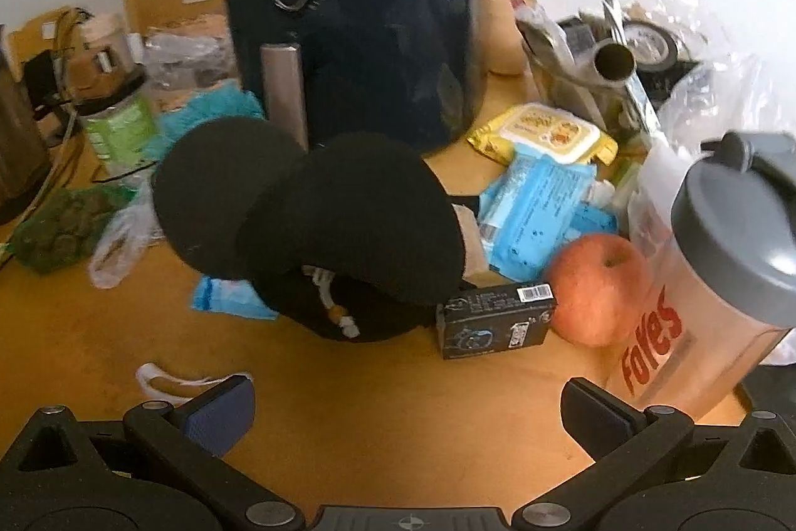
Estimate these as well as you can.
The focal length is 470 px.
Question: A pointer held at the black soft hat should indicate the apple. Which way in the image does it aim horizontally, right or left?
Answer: Right.

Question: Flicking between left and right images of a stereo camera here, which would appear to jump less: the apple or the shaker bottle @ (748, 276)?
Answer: The apple.

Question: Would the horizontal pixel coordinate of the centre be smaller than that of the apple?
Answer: Yes.

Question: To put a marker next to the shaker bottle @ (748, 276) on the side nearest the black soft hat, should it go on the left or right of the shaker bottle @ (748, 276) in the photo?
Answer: Left.

